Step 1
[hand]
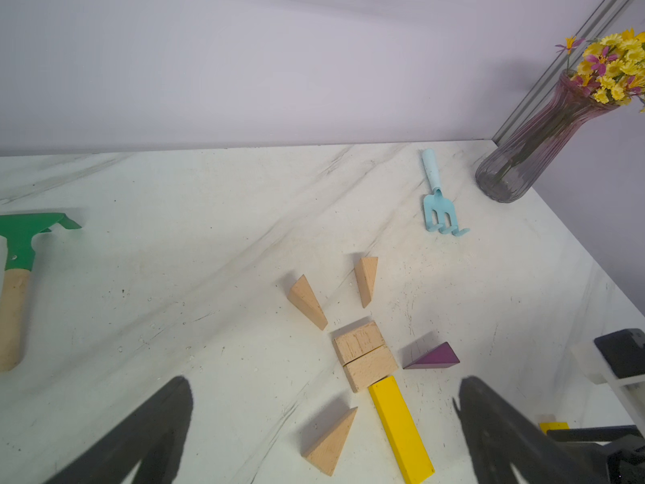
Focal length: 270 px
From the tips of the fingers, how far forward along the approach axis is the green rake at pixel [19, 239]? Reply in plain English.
Approximately 185 mm.
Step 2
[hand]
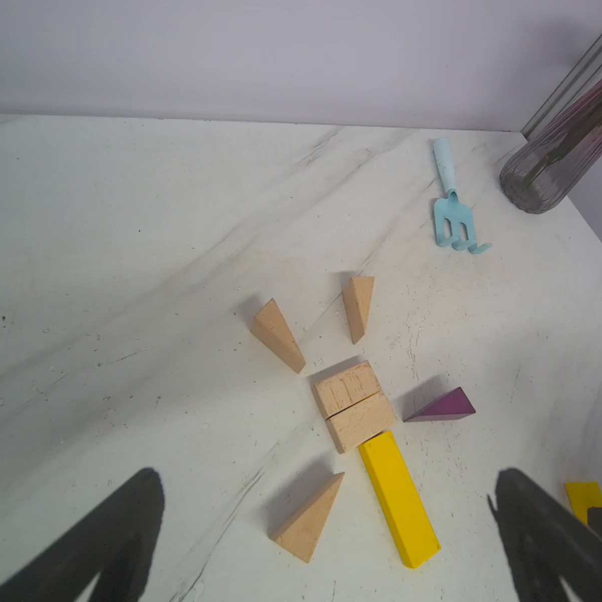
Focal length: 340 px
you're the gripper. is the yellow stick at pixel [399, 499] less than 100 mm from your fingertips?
nope
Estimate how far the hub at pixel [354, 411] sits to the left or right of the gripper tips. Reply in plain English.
Roughly 19 mm to the right for the hub at pixel [354, 411].
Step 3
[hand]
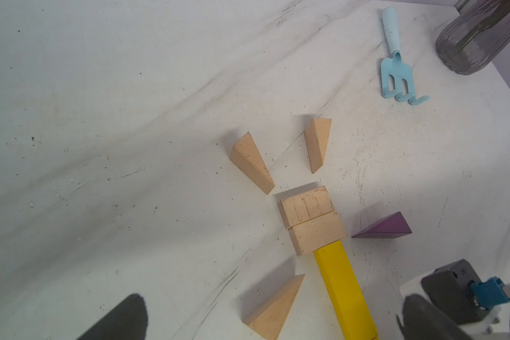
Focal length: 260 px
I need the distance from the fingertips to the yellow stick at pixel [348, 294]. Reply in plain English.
The gap is 204 mm.
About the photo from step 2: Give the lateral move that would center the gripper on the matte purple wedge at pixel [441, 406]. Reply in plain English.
Something like 101 mm to the right.
